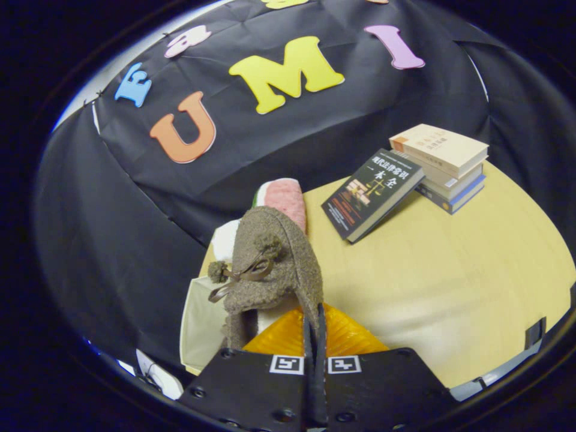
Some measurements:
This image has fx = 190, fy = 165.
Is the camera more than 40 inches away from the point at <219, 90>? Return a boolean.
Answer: False
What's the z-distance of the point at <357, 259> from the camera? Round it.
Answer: That's 17 inches.
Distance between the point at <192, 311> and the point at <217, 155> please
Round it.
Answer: Somewhere around 26 inches.
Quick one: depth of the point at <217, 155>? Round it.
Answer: I'd estimate 29 inches.
